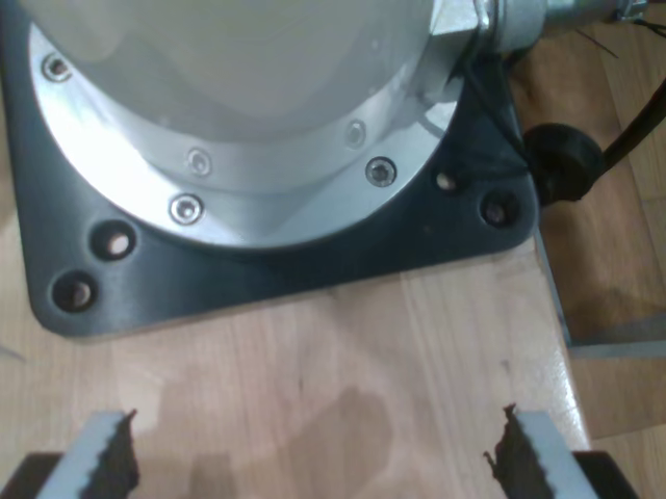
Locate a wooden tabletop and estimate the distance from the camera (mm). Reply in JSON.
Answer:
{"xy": [343, 355], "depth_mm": 181}

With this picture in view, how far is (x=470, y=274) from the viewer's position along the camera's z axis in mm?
187

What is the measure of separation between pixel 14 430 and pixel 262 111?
0.116m

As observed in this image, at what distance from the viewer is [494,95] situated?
0.186 m

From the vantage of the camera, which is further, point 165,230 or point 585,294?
point 585,294

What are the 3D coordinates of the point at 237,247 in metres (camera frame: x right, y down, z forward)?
(-0.026, -0.002, 0.169)

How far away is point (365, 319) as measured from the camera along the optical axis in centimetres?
18.3

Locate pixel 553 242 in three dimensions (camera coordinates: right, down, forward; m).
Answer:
(0.320, -0.017, 0.932)

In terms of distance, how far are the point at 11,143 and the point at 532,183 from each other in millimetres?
149

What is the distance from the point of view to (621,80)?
0.997m

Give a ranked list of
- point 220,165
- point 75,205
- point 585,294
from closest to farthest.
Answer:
point 220,165 → point 75,205 → point 585,294

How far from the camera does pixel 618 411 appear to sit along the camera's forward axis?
0.896 meters

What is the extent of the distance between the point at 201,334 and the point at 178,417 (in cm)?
2.3

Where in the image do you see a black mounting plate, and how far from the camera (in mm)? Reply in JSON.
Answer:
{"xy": [313, 261], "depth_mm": 180}

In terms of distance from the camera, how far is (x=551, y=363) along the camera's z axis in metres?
0.184

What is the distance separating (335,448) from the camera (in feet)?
0.581

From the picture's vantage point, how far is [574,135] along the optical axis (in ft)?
0.613

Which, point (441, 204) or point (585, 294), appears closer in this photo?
point (441, 204)

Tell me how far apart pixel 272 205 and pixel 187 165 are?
2.4cm
